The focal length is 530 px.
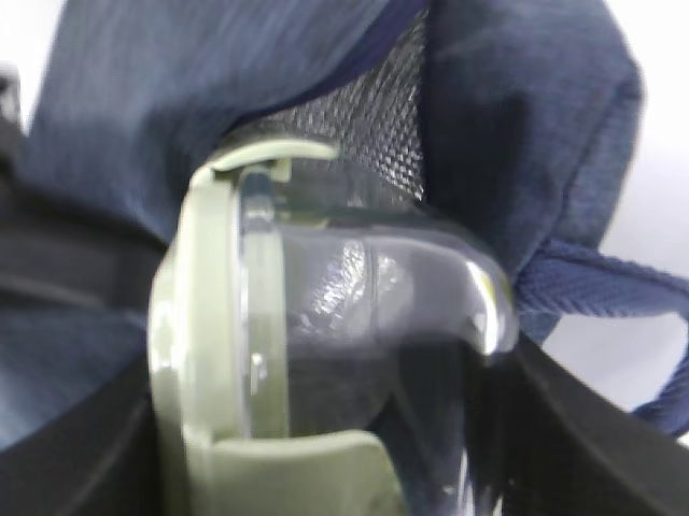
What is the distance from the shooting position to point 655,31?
0.937 ft

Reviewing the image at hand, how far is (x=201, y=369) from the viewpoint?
7.3 cm

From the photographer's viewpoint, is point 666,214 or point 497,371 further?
point 666,214

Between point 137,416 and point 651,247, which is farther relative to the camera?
point 651,247

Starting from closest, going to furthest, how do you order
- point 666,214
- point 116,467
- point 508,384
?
point 116,467
point 508,384
point 666,214

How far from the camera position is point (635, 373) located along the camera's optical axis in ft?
0.83

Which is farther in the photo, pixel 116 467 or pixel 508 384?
pixel 508 384

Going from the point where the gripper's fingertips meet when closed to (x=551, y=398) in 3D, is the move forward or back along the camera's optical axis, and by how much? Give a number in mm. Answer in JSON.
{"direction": "back", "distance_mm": 38}

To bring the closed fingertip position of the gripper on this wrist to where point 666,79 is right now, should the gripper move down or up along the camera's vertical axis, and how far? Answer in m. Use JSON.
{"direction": "up", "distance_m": 0.108}

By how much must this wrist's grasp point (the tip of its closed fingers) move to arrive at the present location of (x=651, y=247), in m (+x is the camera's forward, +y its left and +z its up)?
(0.137, -0.149, 0.021)

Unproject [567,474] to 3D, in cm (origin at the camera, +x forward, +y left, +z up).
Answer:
(7.3, -3.0, -3.2)

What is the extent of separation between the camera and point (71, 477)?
63 mm

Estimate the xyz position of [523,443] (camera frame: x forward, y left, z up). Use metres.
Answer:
(0.090, -0.030, -0.035)

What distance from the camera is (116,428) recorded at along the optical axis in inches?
2.97

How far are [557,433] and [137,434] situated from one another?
60 millimetres

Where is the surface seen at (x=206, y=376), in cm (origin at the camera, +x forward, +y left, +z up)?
(7.3, 1.9, -1.9)

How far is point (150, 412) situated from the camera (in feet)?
0.27

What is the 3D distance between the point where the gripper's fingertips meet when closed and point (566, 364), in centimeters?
20.1

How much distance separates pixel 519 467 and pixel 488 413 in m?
0.01

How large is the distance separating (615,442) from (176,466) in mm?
63

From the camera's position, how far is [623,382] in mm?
256

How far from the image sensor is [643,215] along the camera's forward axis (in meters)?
0.27

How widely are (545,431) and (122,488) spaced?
6.1 centimetres

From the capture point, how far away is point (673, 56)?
0.901ft

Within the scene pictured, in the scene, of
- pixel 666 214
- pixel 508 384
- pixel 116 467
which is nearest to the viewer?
pixel 116 467

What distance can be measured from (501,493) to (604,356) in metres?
0.19
